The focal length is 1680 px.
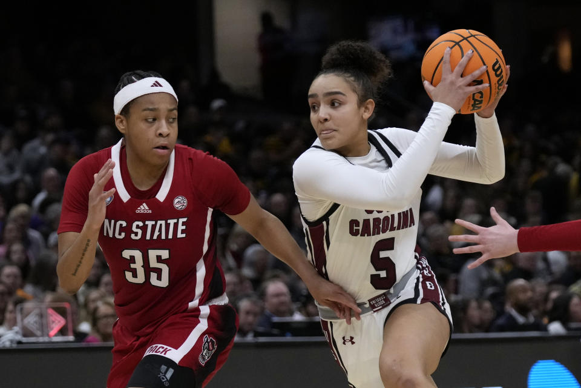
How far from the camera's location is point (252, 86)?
118 ft

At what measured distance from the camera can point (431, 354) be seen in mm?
7449

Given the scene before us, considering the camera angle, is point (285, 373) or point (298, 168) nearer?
point (298, 168)

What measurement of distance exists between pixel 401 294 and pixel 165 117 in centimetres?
140

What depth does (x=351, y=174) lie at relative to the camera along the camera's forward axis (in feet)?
24.5

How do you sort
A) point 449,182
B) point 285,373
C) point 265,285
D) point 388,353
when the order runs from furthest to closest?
point 449,182 > point 265,285 > point 285,373 > point 388,353

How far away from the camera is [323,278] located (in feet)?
27.2

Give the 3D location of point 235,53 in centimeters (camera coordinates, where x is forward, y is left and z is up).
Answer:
(3594, 119, 302)

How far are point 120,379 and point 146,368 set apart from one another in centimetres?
70

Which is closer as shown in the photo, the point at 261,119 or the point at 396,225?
the point at 396,225

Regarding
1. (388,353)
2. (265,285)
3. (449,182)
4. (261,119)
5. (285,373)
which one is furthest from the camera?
(261,119)

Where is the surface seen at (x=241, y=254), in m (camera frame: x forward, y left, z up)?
(18.70, 0.54, -0.68)

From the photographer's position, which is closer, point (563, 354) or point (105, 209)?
point (105, 209)

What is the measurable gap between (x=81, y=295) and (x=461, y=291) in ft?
13.8

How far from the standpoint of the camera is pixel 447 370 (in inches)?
428

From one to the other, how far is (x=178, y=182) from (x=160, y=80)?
0.50m

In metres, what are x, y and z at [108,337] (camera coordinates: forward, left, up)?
(13.13, 1.43, -1.13)

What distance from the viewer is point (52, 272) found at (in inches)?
635

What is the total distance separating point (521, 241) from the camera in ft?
25.5

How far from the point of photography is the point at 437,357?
7582 mm

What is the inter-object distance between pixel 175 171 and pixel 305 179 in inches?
29.8

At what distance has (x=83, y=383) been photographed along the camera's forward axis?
10.8 m

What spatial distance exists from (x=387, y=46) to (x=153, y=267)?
92.6 ft
